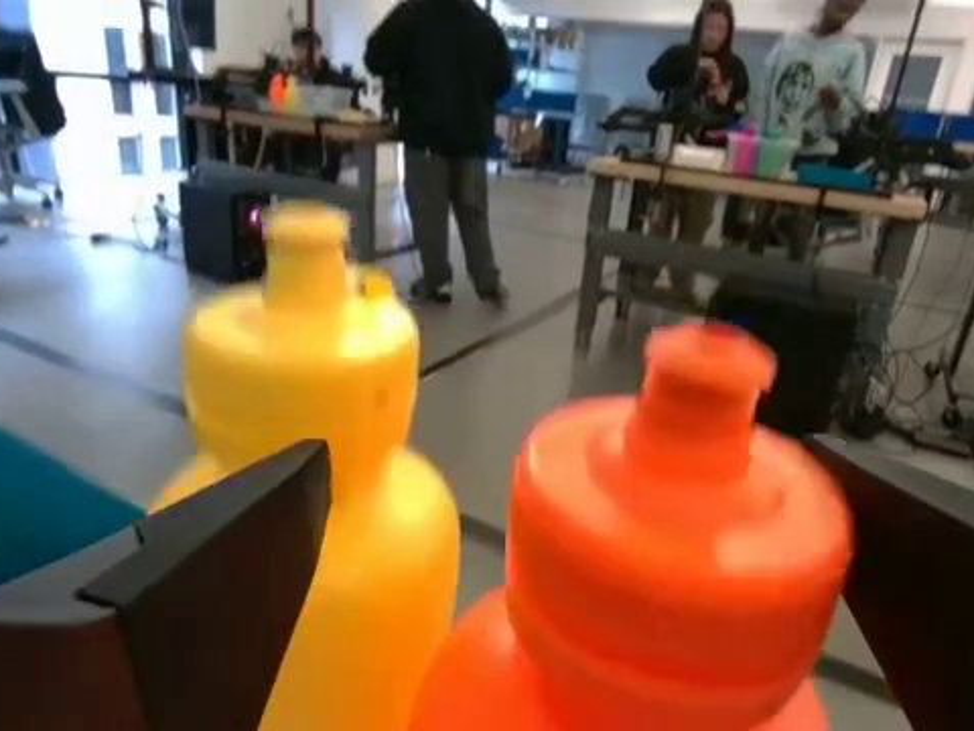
If you packed items into a bag while scanning the picture left to right, would the yellow bottle at (299, 346) go in after the orange bottle at (650, 630)?
Options: no | yes
no
Which side edge, left or right, would the yellow bottle at (299, 346) leave the frame through if it took the shortest horizontal path out?
Options: right | left
left
Using a camera frame where z increases straight out from the lens, is the z value of the yellow bottle at (299, 346) smaller than that of the orange bottle at (650, 630)?
Options: yes | no
no
In 'the orange bottle at (650, 630) is ___ the camera than the yellow bottle at (299, 346)', which phrase, farther from or closer to, would make the sentence wrong?
Options: farther from | closer to
farther from
If someone blew on the orange bottle at (650, 630) from the side facing away from the middle of the photo, which way would it drift in the image, right or left?
Options: left | right
left
